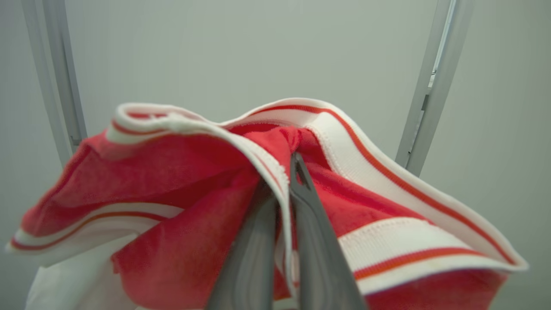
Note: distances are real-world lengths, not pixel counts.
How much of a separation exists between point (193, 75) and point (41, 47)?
0.362 m

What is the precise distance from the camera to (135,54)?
0.560 meters

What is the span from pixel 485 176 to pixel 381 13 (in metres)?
0.510

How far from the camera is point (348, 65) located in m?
0.515

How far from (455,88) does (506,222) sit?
438 millimetres

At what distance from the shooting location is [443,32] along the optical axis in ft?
1.557

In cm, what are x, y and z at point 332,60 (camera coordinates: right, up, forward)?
(14.4, 21.6, 51.6)

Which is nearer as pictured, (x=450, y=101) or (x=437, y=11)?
(x=437, y=11)

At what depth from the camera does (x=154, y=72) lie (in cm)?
57.3

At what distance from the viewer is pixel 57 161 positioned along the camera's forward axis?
0.548 metres

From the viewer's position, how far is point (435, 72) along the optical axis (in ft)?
1.644

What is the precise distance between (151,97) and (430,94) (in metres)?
0.745

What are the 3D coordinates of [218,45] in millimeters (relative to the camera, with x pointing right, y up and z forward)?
(-143, 261, 535)

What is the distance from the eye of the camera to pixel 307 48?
51.6cm

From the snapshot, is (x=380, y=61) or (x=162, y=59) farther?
(x=162, y=59)

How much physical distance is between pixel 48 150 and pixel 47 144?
1.8cm

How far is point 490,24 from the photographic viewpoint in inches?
17.65

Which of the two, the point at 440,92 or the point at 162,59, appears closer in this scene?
the point at 440,92

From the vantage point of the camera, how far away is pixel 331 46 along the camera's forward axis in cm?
50.7

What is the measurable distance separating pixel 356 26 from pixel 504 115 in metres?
0.431

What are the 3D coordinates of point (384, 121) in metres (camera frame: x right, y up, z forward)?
(0.286, 0.068, 0.541)
